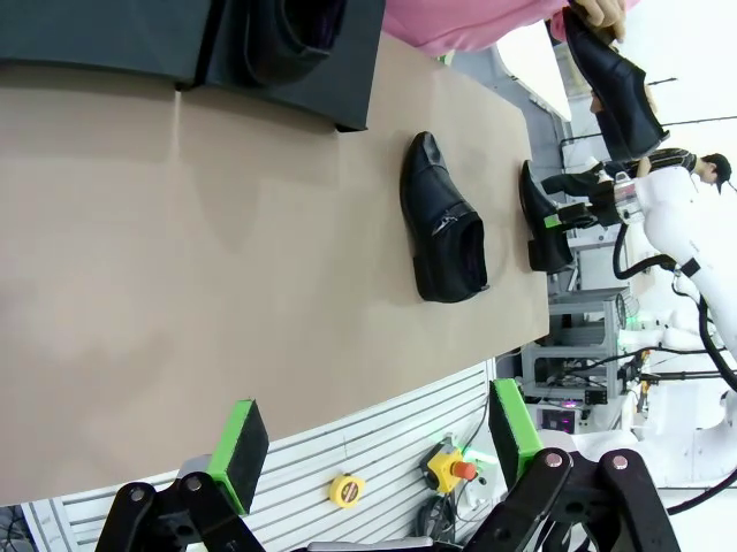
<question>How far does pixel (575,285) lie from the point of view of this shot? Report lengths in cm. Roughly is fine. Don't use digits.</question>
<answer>three hundred eighty-one centimetres</answer>
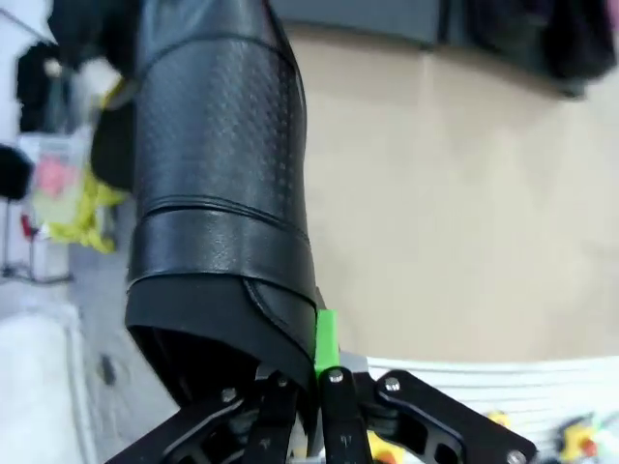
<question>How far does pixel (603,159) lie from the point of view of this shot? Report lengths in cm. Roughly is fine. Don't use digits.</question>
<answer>forty centimetres</answer>
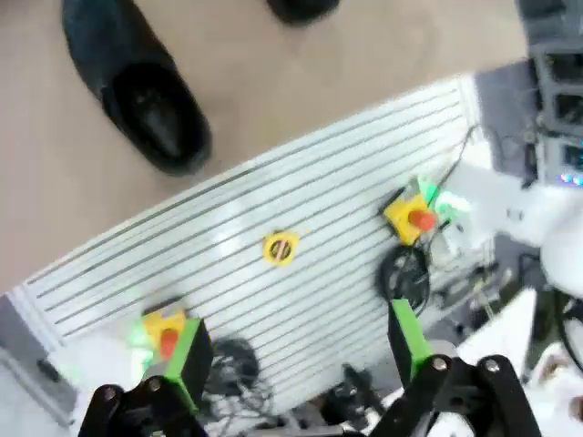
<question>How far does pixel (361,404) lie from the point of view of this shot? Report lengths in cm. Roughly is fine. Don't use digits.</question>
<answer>seventy centimetres</answer>
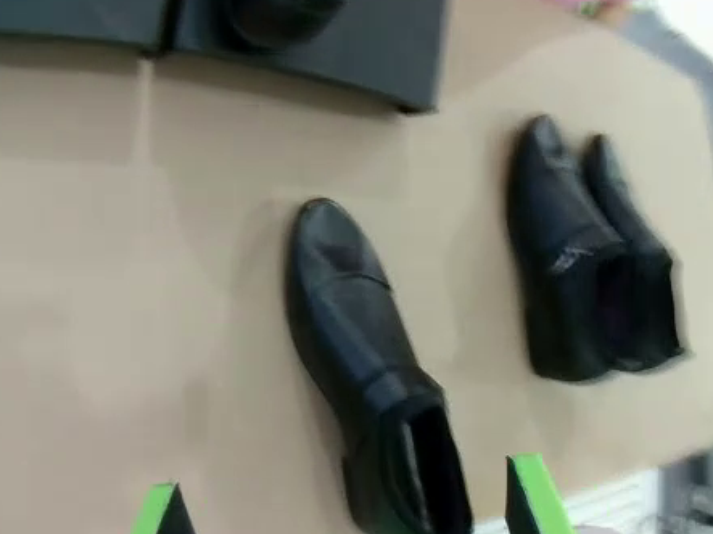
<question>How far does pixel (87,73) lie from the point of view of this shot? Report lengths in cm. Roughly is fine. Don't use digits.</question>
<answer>thirty-eight centimetres</answer>
